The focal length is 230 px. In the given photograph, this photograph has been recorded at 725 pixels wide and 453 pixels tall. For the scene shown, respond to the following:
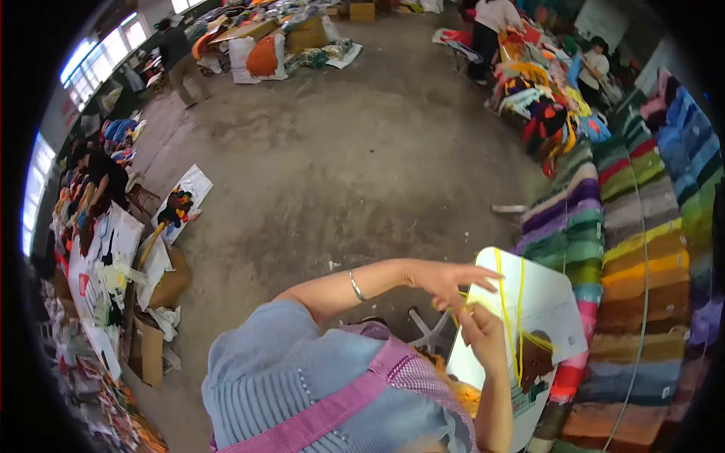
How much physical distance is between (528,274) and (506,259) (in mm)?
86

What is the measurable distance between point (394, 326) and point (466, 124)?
6.986 feet

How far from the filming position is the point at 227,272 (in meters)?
1.447

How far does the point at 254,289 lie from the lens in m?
1.449

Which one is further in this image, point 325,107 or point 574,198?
point 325,107

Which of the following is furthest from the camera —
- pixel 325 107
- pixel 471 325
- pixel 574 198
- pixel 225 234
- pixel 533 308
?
pixel 325 107

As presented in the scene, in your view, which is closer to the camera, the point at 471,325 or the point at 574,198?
the point at 471,325

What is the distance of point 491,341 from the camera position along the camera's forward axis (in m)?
0.302

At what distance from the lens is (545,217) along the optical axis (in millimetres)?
936

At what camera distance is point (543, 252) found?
808mm

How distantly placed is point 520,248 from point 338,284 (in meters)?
1.033

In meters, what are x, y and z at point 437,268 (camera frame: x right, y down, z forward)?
(0.096, 0.052, 0.369)

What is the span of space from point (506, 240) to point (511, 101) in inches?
44.55

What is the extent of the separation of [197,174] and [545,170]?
3611 millimetres

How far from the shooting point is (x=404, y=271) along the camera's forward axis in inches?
14.80

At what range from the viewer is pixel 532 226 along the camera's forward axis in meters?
1.021

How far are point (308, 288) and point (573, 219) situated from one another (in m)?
0.926

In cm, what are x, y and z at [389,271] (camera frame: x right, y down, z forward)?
(1.8, 5.8, 38.1)

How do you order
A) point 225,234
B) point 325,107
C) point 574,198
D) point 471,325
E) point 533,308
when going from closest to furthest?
point 471,325 < point 533,308 < point 574,198 < point 225,234 < point 325,107

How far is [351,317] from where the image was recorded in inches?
55.23

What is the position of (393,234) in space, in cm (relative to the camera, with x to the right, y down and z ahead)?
(10.8, -1.0, 164.6)

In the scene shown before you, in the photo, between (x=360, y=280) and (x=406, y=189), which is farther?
(x=406, y=189)

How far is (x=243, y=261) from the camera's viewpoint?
153.5cm
